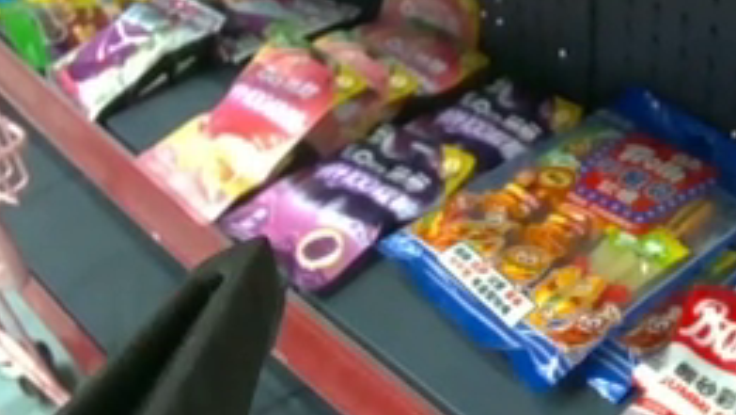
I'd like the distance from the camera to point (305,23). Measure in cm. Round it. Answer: Approx. 88 centimetres.
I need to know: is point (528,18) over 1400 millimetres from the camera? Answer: Nope.
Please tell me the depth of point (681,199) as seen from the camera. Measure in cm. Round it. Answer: Approx. 56 centimetres.
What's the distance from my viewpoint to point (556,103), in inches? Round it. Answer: Approx. 27 inches.
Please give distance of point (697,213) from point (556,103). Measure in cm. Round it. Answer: Approx. 17 centimetres.
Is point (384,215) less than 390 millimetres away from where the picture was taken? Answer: Nope.
